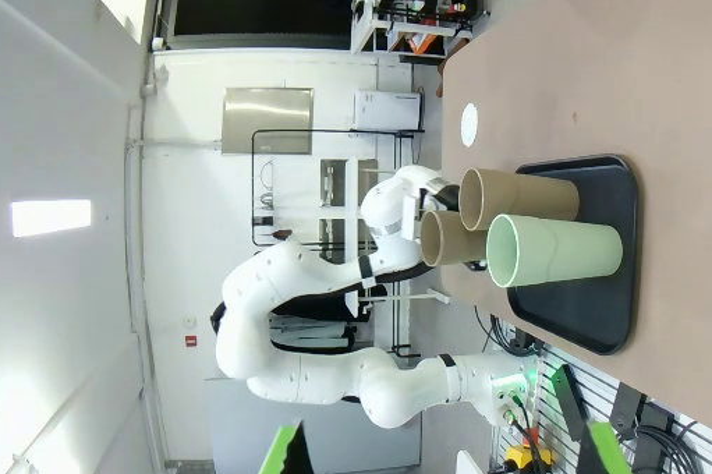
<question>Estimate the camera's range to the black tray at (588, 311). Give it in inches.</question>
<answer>I'd estimate 26.8 inches.</answer>
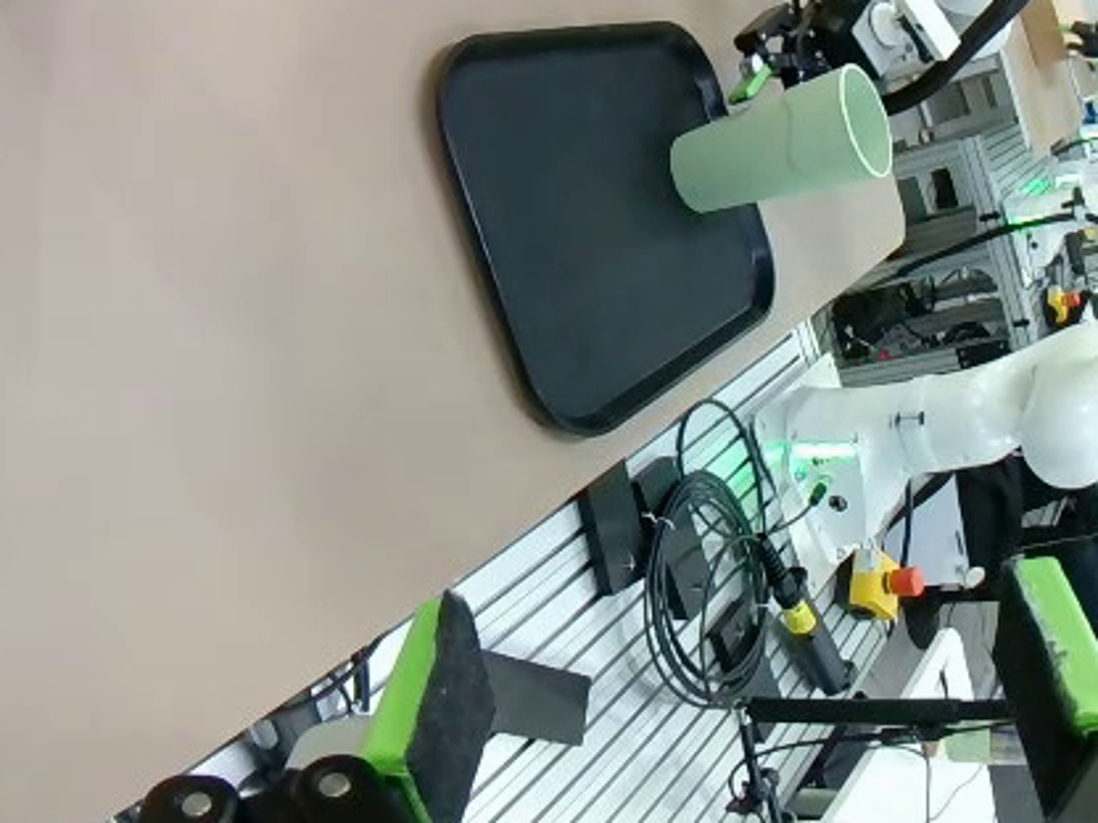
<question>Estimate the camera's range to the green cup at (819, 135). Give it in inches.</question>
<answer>I'd estimate 26.7 inches.</answer>
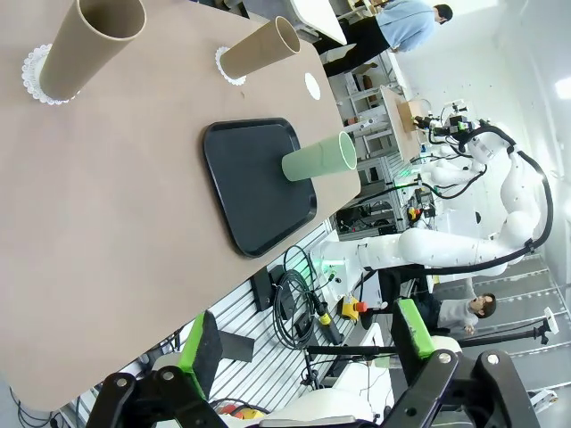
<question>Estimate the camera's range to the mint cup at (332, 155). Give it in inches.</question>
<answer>I'd estimate 26.6 inches.</answer>
